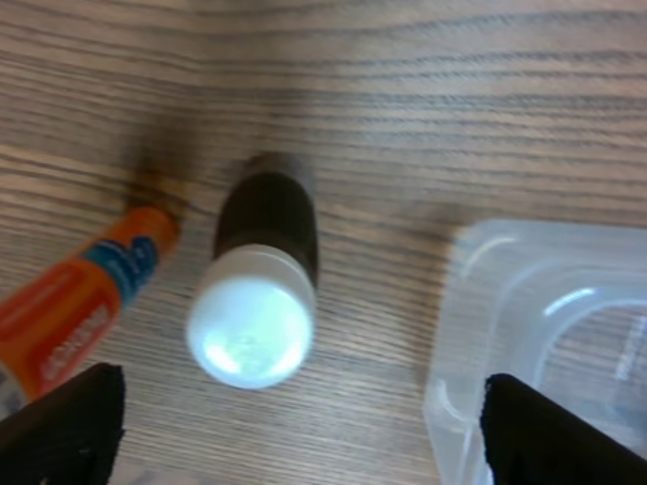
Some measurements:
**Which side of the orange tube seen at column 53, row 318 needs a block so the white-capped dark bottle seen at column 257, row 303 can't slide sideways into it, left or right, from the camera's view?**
Right.

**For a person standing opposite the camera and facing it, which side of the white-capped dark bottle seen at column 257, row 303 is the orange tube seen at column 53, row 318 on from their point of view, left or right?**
Right.

